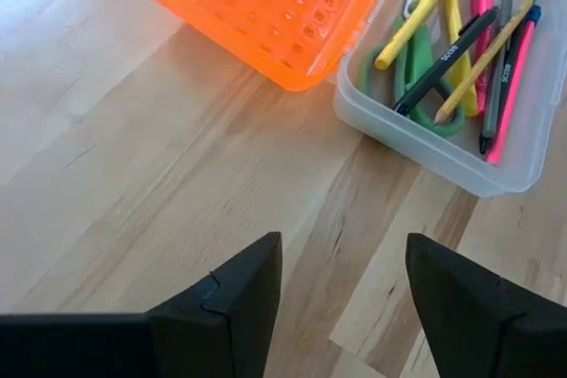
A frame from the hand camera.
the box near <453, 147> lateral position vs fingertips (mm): right by 63
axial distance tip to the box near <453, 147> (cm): 9
